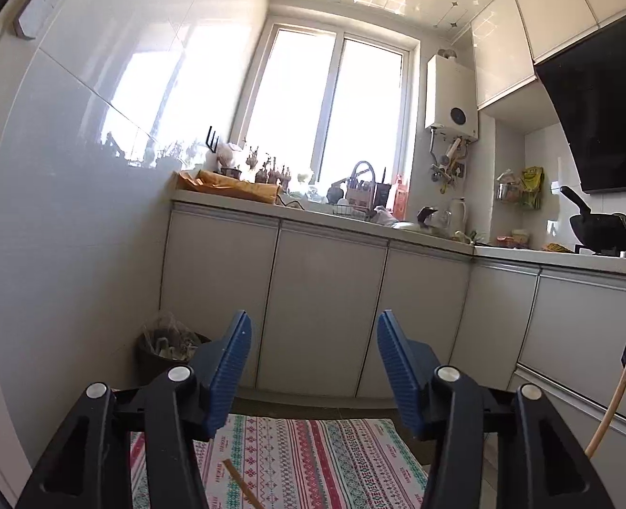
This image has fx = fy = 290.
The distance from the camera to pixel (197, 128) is 102.2 cm.
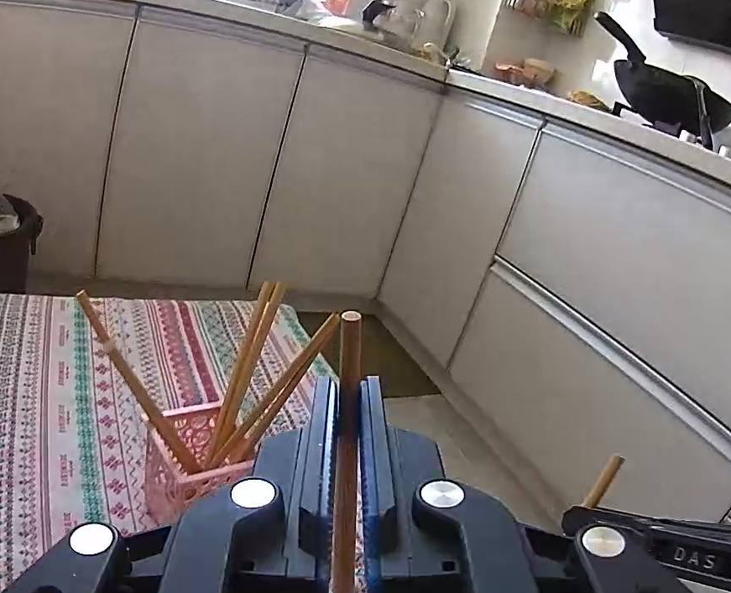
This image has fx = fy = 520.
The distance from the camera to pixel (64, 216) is 102.4 cm.
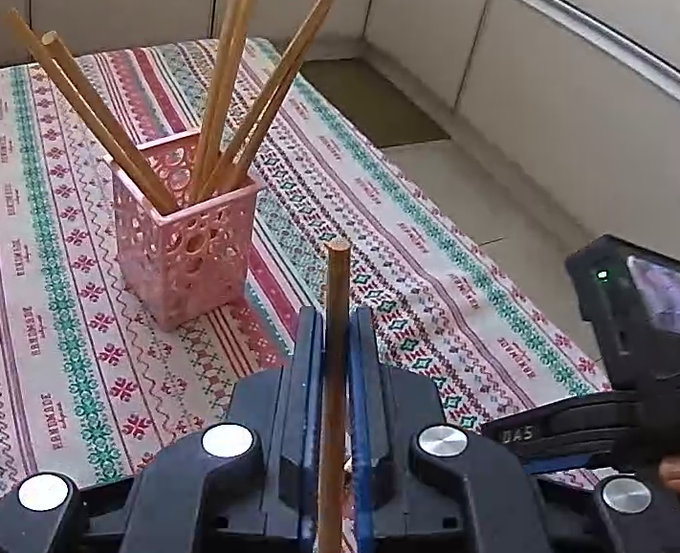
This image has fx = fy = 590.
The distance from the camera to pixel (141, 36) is 111.5 cm.
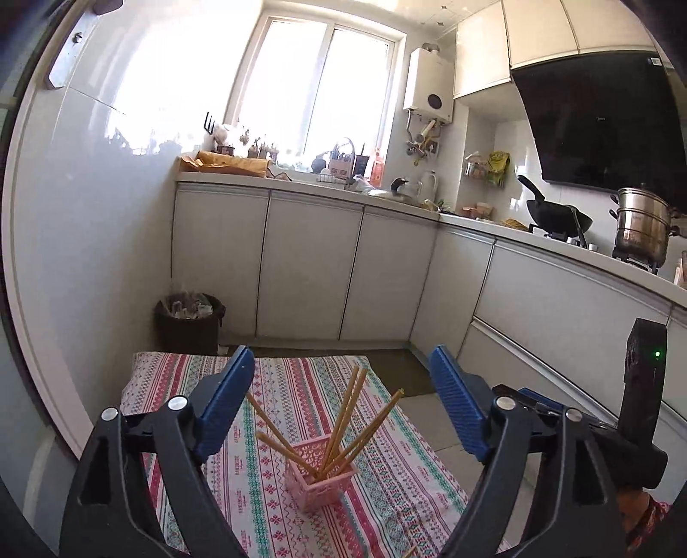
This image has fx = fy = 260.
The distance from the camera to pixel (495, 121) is 133.3 cm.
